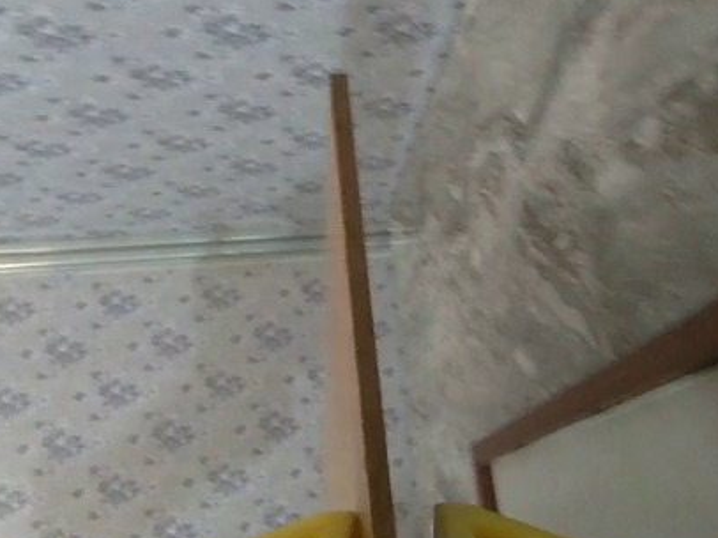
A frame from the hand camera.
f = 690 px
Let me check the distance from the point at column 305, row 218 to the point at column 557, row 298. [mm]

577mm

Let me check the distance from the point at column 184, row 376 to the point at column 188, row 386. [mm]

14mm

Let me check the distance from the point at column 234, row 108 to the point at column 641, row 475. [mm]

482mm

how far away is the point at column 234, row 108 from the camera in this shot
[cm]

63.1cm

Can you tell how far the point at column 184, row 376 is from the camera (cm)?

88.4cm

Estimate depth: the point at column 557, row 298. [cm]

35.0cm

